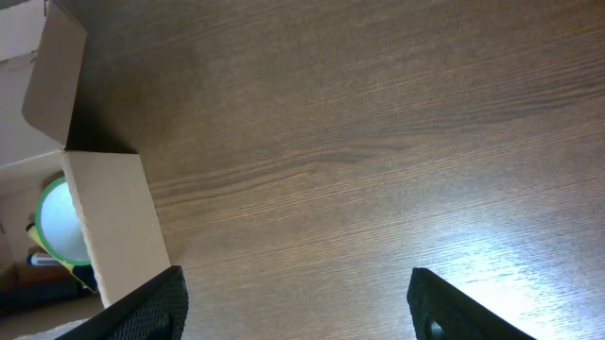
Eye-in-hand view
**Estimate depth: point (442, 184). Report lengths in inches. Roughly is fine. Digits only.**
12

**Which of point (175, 274) or point (328, 180) is the shorter distance from the camera?**
point (175, 274)

**Depth estimate for point (186, 217), please. Report lengths in inches. Roughly is fine. Digits only.**
13

**Give me the range from the camera to point (157, 51). Report lengths in inches. Roughly is fine. Digits only.**
13

**Camera-to-point (454, 307) range, in inches? Roughly is fine. Digits only.**
3

